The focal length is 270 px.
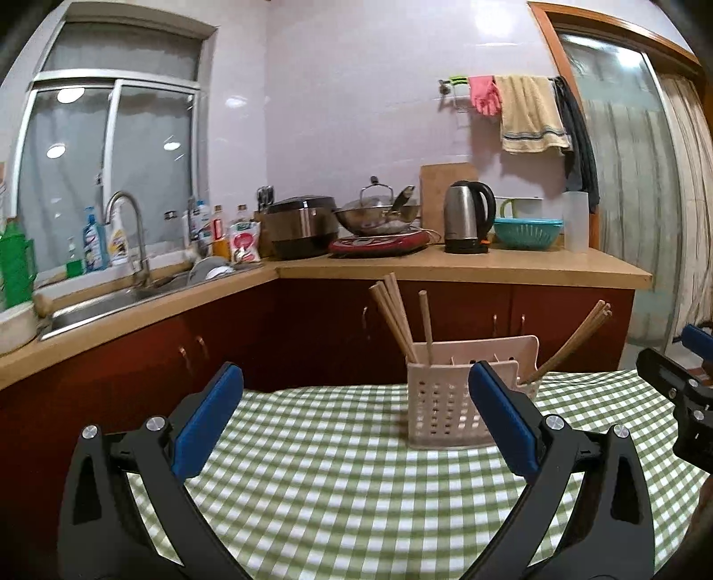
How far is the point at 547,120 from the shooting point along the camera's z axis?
2.406ft

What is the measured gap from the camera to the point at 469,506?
0.734 ft

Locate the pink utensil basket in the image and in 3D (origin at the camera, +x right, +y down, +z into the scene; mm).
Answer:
(439,404), at (103, 145, 310)

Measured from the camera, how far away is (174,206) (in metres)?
1.187

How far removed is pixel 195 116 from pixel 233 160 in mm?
387

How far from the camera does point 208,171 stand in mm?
1187

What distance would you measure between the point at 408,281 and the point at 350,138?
3.083ft

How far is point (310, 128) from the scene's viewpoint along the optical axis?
4.416ft

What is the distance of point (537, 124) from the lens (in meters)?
0.776

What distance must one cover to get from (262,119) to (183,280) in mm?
1221

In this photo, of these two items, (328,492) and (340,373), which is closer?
(328,492)

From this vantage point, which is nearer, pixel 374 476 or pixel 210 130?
pixel 374 476

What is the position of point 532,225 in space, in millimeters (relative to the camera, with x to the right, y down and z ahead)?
(569, -200, 741)

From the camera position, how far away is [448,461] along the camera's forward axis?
30.4 cm

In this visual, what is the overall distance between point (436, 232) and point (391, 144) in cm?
47.9

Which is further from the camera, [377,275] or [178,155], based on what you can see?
[178,155]

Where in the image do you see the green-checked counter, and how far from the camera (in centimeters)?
[339,473], 30.5 centimeters

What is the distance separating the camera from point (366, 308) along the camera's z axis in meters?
0.790

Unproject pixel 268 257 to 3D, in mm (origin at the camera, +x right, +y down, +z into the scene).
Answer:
(-391, -137, 1177)
